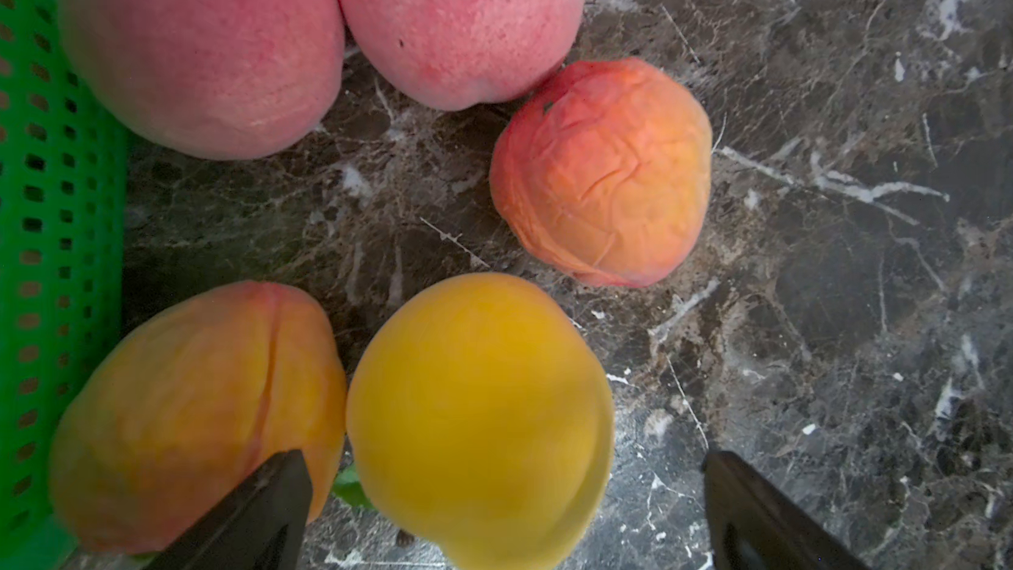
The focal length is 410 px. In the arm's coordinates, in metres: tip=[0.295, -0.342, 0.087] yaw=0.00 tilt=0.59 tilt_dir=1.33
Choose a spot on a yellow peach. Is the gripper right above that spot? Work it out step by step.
Yellow peach: pixel (479, 380)
Spot straight below the gripper: (501, 464)
Error right in the picture ≈ -0.005 m
Error up in the picture ≈ 0.018 m
Picture right, in the arm's axes = (cos(yaw), sin(yaw)) = (cos(0.00), sin(0.00)) = (1.000, 0.000)
Picture up, in the arm's axes = (-sin(yaw), cos(yaw)) = (0.000, 1.000)
Move = error right · picture right + error up · picture up = -0.005 · (1.000, 0.000) + 0.018 · (0.000, 1.000) = (-0.005, 0.018) m
Target = tip + move = (0.295, -0.342) + (-0.005, 0.018) = (0.290, -0.324) m
Distance to move = √((-0.005)² + 0.018²) = 0.019 m
Lined up (within 0.02 m)? 0.019 < 0.02, so yes
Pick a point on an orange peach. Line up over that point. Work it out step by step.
Orange peach: pixel (193, 411)
Spot straight below the gripper: (501, 464)
Error right in the picture ≈ -0.074 m
Error up in the picture ≈ 0.011 m
Picture right, in the arm's axes = (cos(yaw), sin(yaw)) = (cos(0.00), sin(0.00)) = (1.000, 0.000)
Picture up, in the arm's axes = (-sin(yaw), cos(yaw)) = (0.000, 1.000)
Move = error right · picture right + error up · picture up = -0.074 · (1.000, 0.000) + 0.011 · (0.000, 1.000) = (-0.074, 0.011) m
Target = tip + move = (0.295, -0.342) + (-0.074, 0.011) = (0.221, -0.331) m
Distance to move = √((-0.074)² + 0.011²) = 0.075 m
Lined up to begin with (within 0.02 m)? 0.075 ≥ 0.02, so no
